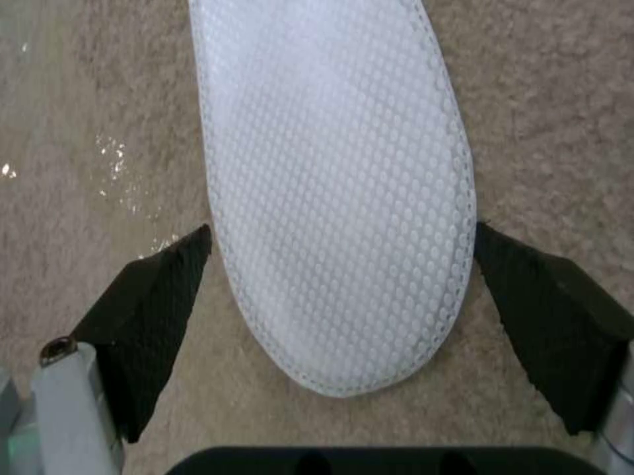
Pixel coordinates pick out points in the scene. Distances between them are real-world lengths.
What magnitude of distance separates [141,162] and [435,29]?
0.534 feet

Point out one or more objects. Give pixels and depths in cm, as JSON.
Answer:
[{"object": "sole", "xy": [337, 184], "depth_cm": 13.5}]

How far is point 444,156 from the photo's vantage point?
0.12 meters

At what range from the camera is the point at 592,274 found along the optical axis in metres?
0.10

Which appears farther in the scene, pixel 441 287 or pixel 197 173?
pixel 197 173

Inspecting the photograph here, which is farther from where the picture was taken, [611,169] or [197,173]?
[197,173]

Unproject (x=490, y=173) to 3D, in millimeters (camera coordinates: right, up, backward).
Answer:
(60, 17, -113)

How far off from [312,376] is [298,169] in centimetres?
6.7

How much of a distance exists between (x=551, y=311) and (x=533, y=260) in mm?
12

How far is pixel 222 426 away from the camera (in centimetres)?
15.5

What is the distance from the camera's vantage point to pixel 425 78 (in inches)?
4.85

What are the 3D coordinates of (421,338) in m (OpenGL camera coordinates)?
(0.039, -0.029, -0.121)

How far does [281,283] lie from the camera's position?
0.465 ft

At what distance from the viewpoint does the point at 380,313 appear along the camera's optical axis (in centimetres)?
12.7

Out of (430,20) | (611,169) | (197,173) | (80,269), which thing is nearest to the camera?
(611,169)

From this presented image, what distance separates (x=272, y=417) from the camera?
0.14 m

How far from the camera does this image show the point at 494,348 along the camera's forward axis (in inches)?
4.40

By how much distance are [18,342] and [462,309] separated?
298 mm
